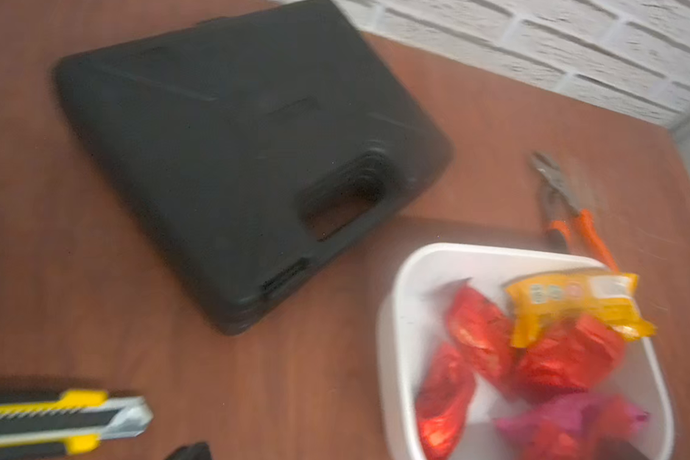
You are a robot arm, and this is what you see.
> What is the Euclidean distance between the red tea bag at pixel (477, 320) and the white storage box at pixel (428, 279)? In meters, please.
0.05 meters
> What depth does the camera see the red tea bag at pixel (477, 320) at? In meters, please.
0.34 meters
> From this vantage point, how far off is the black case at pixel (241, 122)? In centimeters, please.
28 centimeters
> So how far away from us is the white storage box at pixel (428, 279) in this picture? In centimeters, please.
34 centimeters
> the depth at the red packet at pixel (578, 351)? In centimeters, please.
33 centimeters
